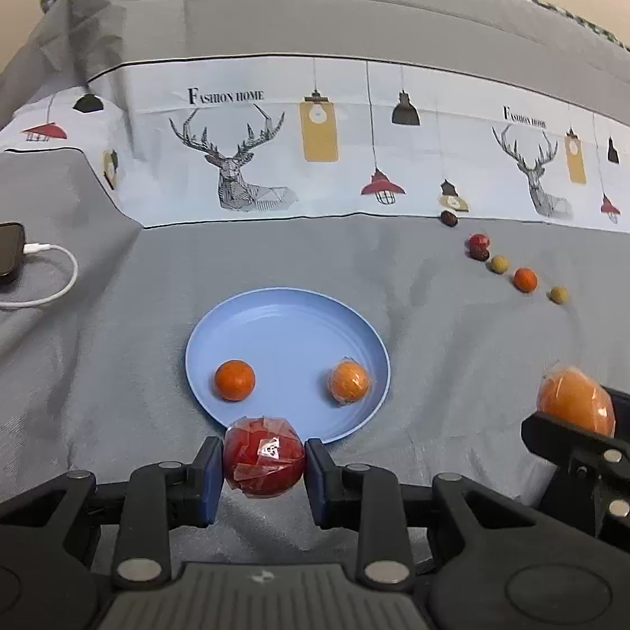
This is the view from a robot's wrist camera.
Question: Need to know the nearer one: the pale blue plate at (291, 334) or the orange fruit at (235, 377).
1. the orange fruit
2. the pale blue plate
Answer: 1. the orange fruit

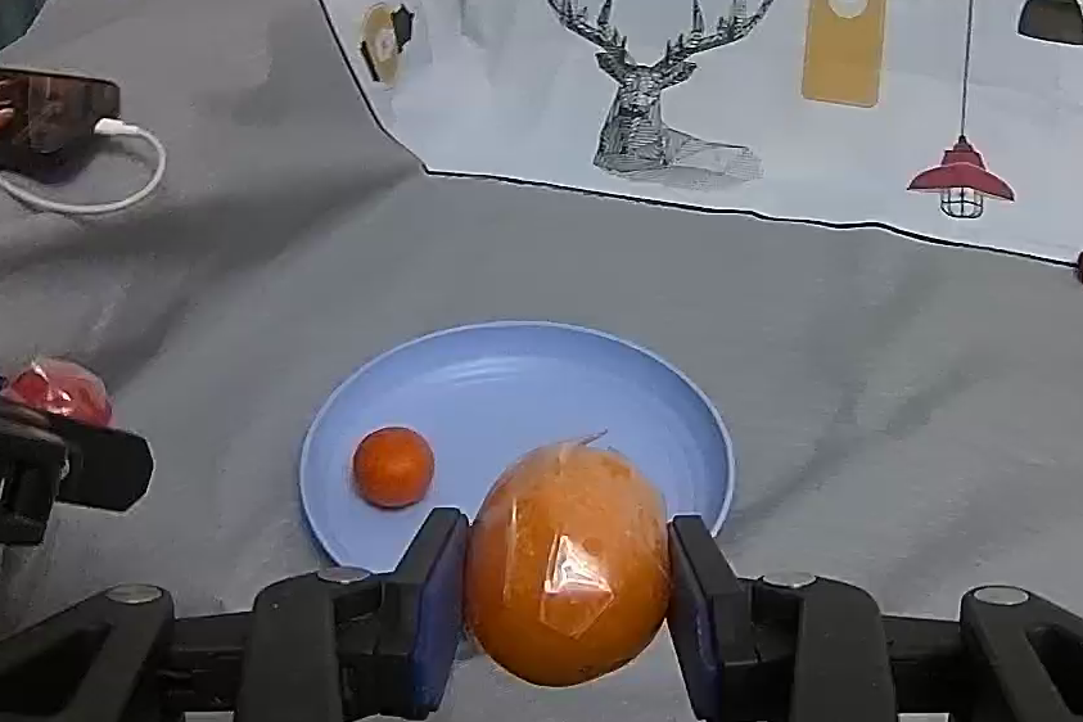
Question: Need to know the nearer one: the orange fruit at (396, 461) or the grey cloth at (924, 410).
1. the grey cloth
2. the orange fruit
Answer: 2. the orange fruit

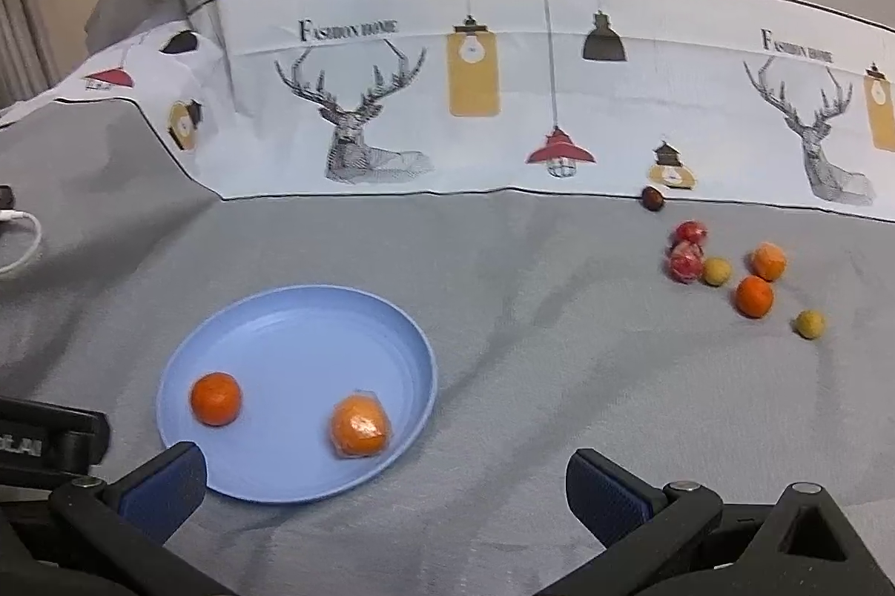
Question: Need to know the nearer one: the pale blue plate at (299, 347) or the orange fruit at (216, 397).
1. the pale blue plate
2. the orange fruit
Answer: 2. the orange fruit

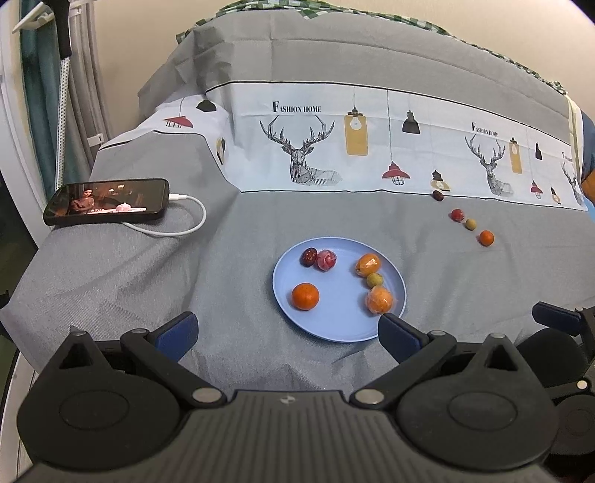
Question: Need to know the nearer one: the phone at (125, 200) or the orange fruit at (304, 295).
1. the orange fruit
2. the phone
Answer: 2. the phone

